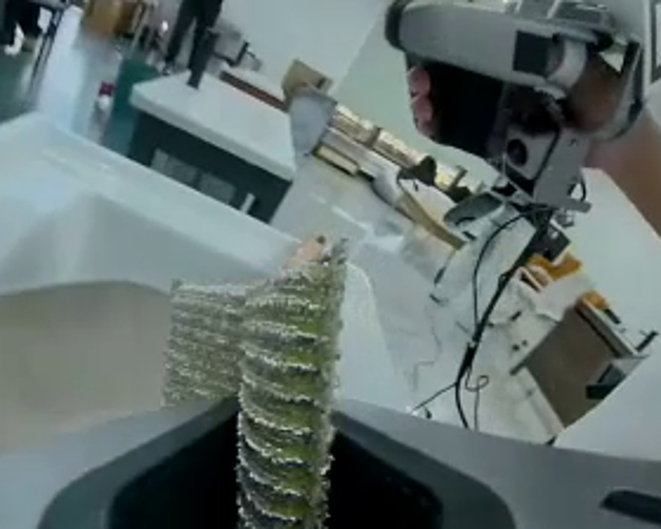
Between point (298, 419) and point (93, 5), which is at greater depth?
point (93, 5)
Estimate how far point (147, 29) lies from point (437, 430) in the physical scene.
around 189 in
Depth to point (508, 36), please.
around 6 in
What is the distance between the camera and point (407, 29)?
around 6 in
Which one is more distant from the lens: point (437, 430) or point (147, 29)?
point (147, 29)
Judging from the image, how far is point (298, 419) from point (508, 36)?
around 7 in
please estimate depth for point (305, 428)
around 3 in
